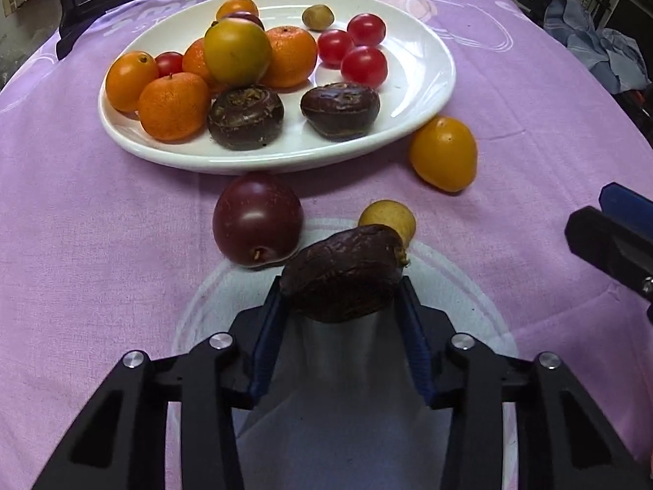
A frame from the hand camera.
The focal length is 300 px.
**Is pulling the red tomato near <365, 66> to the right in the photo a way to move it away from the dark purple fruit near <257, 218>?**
Yes.

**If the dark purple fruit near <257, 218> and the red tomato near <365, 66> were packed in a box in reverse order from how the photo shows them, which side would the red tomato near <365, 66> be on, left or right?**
Left.

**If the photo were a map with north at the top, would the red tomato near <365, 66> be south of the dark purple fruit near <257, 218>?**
No.

